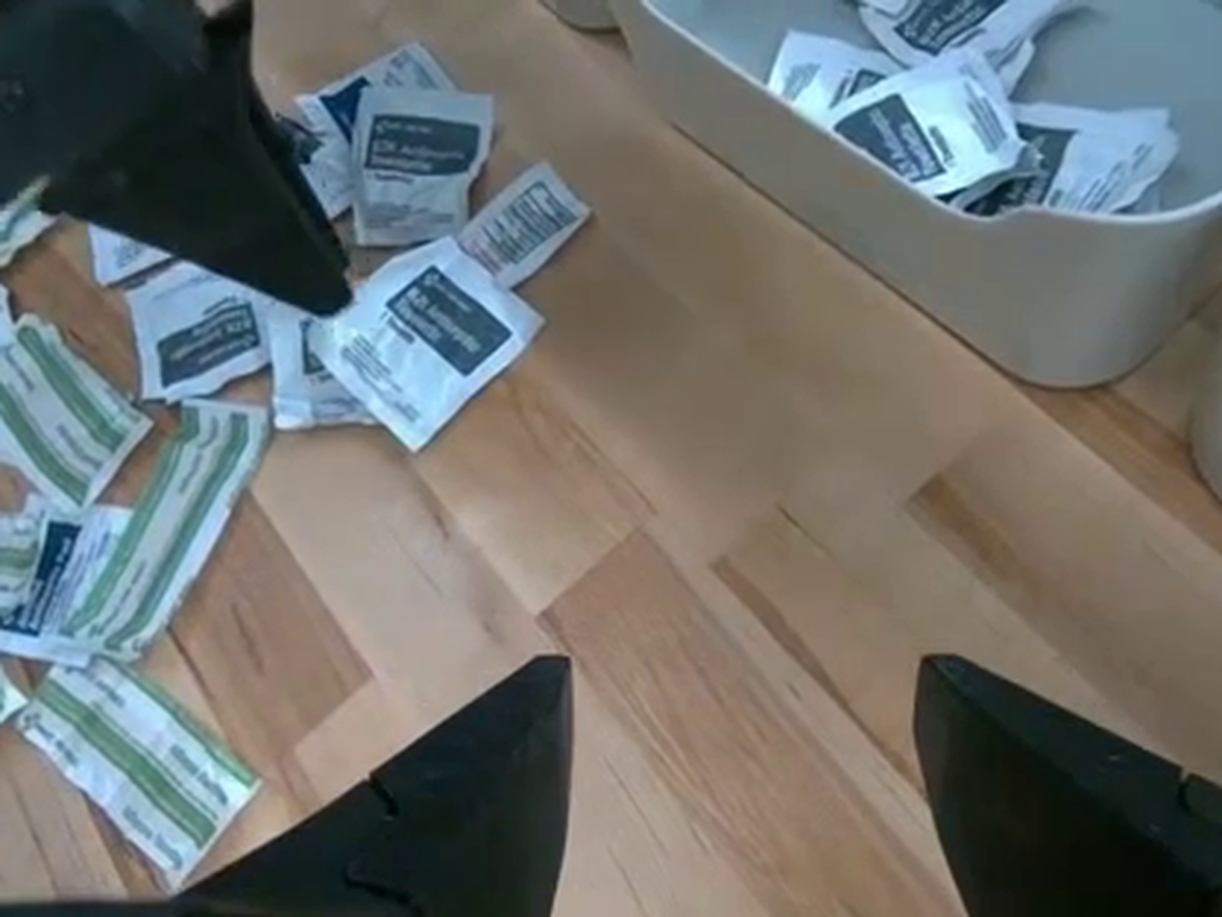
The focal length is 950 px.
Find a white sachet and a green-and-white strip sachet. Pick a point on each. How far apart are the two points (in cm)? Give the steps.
White sachet: pixel (426, 130), depth ≈ 31.7 cm
Green-and-white strip sachet: pixel (153, 766), depth ≈ 26.4 cm
Offset across the image ≈ 21.0 cm
Depth offset = 31.7 − 26.4 = 5.3 cm
Total distance = √(offset across the image² + depth offset²) = √(21.0² + 5.3²) = 21.7 cm
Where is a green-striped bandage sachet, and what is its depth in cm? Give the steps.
Position in the image: (212, 452)
Edges: (104, 651), (236, 406)
Size in pixels = √((236 − 104)² + (651 − 406)²) = 278 px
Physical size ≈ 8.4 cm
Depth = focal length × physical size / size in pixels = 950 × 8.4 / 278 = 28.7 cm
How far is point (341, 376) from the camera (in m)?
0.286
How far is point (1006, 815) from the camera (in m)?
0.083
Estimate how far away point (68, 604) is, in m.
0.289
